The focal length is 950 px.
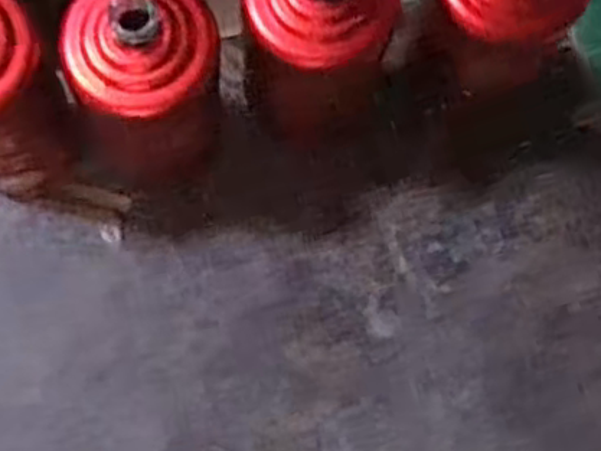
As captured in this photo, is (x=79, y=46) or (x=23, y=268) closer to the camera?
(x=79, y=46)

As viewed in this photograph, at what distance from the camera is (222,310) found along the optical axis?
25.63 inches

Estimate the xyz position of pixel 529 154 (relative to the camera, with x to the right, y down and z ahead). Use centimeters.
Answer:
(15.7, -4.8, 66.4)

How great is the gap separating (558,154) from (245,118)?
21.6cm

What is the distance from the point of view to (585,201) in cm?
66.5

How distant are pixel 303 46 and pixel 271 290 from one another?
20.7 cm

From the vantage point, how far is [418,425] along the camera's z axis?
2.106ft

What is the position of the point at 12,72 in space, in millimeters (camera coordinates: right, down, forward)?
(-153, -81, 498)

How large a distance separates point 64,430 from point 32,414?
0.077ft

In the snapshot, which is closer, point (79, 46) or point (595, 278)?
point (79, 46)

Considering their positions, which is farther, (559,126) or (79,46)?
(559,126)

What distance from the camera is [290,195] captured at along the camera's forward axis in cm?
66.4

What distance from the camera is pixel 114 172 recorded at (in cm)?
63.5

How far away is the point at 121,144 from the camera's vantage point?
634 mm

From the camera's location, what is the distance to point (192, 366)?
2.103 feet

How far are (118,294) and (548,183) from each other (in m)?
0.30

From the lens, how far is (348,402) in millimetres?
645

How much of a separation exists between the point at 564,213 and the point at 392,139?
12.9cm

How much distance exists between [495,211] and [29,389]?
340 millimetres

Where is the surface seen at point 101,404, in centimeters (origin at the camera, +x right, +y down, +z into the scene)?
(-13.3, 12.0, 62.4)

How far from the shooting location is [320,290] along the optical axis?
662 millimetres
